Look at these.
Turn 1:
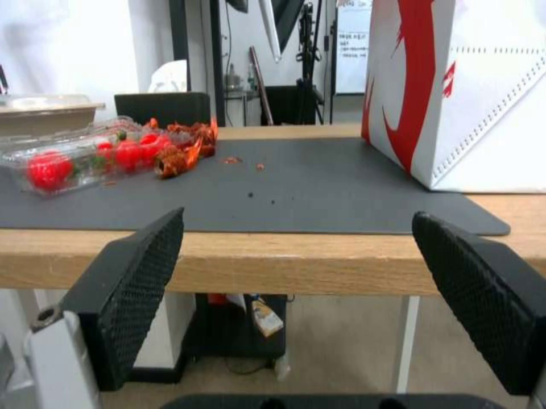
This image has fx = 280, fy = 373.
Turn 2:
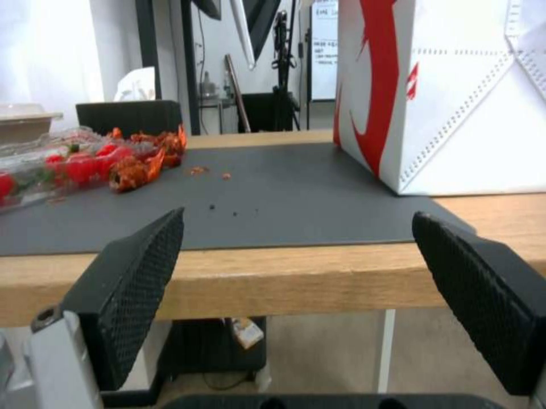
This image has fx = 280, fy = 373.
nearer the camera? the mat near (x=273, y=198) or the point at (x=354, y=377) The mat near (x=273, y=198).
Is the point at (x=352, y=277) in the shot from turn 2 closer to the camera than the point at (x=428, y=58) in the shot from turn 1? Yes.
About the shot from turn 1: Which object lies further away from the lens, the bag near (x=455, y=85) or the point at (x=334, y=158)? The point at (x=334, y=158).
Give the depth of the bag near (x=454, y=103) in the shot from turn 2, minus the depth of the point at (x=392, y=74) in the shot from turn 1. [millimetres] -94 mm.
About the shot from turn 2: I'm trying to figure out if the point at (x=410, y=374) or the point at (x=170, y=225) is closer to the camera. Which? The point at (x=170, y=225).
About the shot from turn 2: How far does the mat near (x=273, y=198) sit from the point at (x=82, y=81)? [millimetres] 726 mm.
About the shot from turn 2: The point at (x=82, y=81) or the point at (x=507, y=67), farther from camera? The point at (x=82, y=81).
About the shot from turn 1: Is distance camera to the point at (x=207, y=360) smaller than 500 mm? No.
